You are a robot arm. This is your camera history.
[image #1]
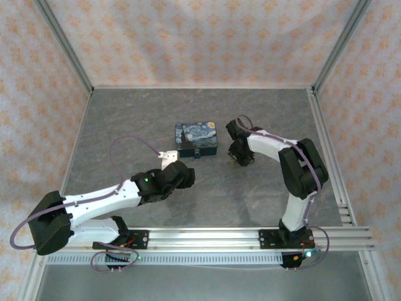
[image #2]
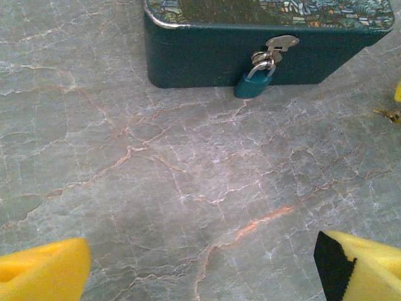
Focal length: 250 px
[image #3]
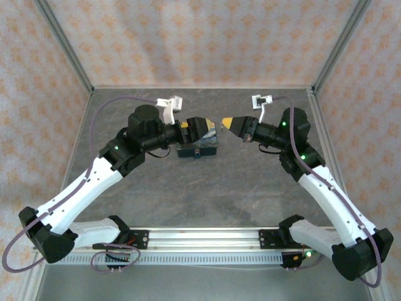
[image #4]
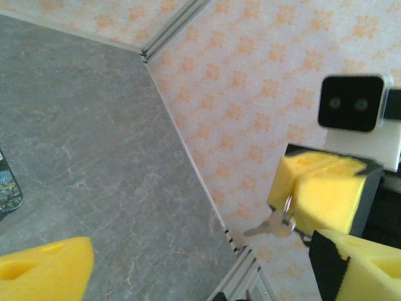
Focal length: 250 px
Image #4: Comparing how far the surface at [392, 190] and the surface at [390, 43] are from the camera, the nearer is the surface at [392, 190].
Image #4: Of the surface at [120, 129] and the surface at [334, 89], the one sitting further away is the surface at [120, 129].
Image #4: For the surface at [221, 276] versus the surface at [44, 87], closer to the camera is the surface at [44, 87].
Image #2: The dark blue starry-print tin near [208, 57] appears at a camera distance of 17.4 cm.
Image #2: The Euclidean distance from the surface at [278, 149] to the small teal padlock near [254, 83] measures 6.0 cm.
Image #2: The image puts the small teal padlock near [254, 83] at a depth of 20.1 cm.
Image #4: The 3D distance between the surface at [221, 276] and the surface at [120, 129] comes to 44.0 cm.
